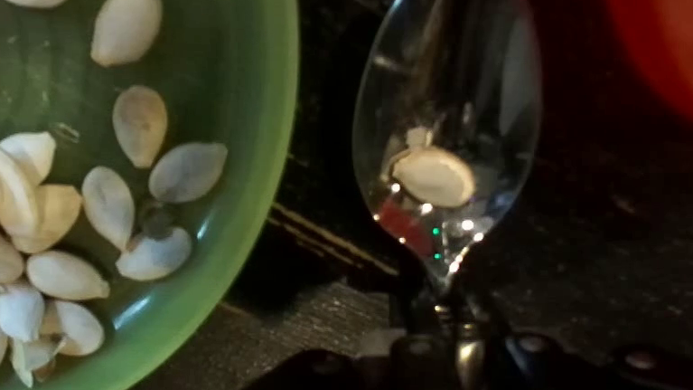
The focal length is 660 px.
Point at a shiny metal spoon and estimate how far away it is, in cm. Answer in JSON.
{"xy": [447, 117], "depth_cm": 14.5}
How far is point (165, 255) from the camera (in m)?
0.161
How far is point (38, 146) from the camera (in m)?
0.153
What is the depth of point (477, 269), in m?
0.173
